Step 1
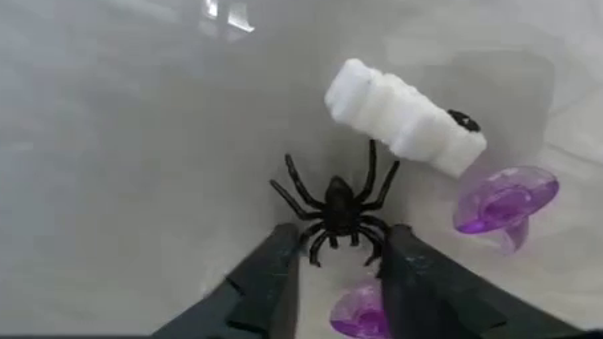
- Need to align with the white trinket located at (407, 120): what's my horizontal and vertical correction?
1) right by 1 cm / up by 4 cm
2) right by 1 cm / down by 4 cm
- 1)
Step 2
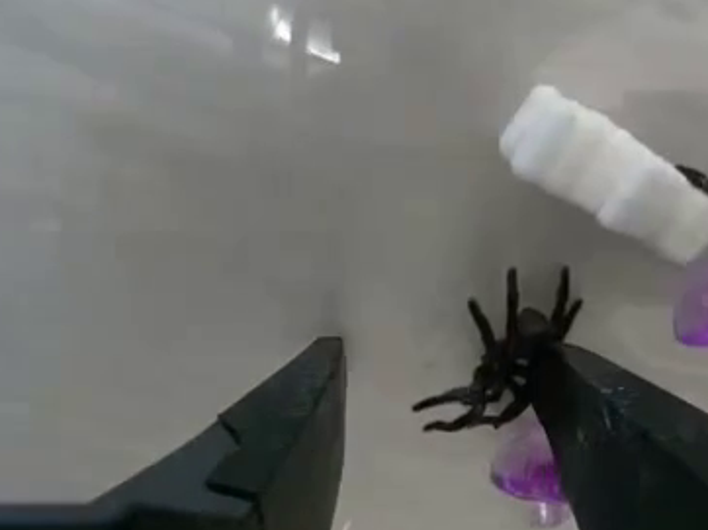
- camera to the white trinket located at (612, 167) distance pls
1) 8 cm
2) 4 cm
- 1)
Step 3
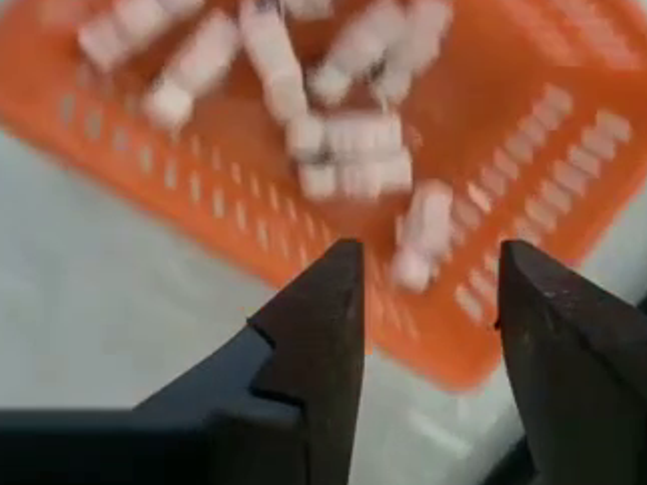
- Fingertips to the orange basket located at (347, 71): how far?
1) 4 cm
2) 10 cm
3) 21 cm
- 2)
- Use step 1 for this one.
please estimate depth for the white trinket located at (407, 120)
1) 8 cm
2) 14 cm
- 1)
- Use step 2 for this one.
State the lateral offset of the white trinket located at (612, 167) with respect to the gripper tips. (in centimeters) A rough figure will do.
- Right by 2 cm
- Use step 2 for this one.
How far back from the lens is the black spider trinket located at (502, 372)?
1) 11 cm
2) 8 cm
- 1)
